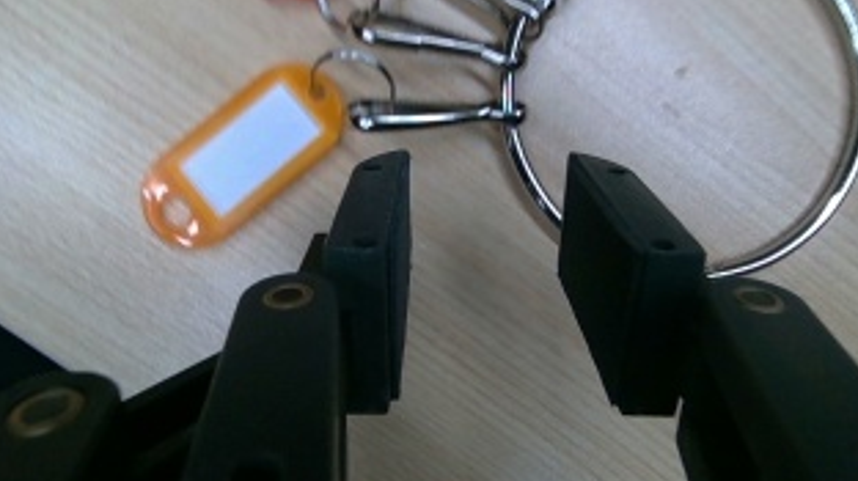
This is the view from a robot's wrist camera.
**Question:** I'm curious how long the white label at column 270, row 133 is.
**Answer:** 27 mm

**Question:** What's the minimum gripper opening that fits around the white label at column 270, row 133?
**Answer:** 14 mm

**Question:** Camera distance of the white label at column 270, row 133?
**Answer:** 124 mm

